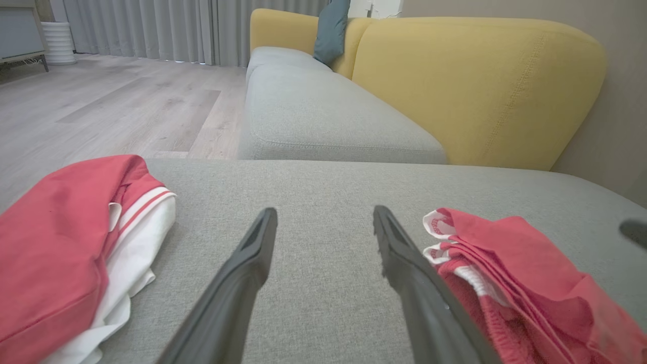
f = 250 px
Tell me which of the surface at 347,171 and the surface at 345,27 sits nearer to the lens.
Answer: surface at 347,171
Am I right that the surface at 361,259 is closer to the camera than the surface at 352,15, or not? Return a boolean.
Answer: true
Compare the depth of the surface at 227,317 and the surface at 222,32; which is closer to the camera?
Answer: surface at 227,317
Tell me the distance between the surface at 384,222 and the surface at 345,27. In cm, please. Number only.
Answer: 187.3
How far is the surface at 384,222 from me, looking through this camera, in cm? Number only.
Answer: 9.4
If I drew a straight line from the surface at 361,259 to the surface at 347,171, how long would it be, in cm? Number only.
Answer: 19.7
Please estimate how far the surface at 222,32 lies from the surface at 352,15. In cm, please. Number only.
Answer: 170.3
